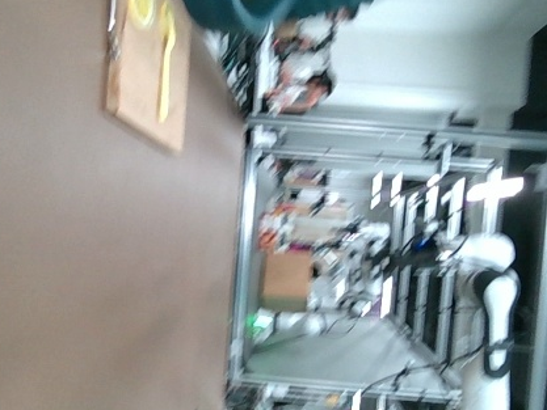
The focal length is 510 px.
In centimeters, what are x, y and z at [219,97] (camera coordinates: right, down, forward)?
(-14.5, -28.6, 138.9)

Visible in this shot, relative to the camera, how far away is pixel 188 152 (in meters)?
1.053

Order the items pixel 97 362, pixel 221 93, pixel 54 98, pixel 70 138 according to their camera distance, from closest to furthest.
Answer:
1. pixel 54 98
2. pixel 70 138
3. pixel 97 362
4. pixel 221 93

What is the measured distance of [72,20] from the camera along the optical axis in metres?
0.519

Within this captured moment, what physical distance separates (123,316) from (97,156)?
250 millimetres

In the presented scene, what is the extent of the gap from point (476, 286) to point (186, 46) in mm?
858

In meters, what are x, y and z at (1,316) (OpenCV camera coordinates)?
(-0.230, 0.094, 0.414)

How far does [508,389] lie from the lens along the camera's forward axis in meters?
1.227

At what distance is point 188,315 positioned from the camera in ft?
3.817

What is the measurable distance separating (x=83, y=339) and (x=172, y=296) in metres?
0.424

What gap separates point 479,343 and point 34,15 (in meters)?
1.152

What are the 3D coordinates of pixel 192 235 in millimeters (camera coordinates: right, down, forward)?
(-185, 70, 1153)

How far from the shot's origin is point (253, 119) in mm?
1923

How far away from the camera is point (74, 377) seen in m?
0.561

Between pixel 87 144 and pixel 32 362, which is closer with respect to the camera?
pixel 32 362

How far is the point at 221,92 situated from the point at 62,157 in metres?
0.935

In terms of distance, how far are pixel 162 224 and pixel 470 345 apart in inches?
32.93

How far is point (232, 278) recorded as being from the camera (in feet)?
6.444

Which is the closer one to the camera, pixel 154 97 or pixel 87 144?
pixel 87 144

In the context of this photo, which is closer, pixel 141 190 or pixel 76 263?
pixel 76 263

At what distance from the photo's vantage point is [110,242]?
65.7cm

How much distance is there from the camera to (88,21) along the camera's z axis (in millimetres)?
553

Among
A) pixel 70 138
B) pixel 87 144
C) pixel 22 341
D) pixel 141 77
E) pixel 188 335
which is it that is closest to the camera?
pixel 22 341
